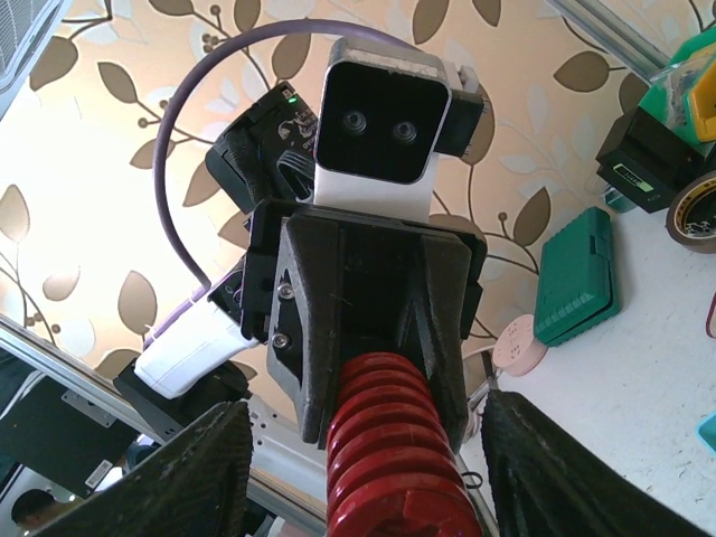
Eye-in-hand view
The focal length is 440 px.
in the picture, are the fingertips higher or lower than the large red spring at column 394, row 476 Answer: higher
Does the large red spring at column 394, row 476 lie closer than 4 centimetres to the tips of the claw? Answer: yes
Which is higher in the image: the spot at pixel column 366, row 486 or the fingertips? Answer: the fingertips
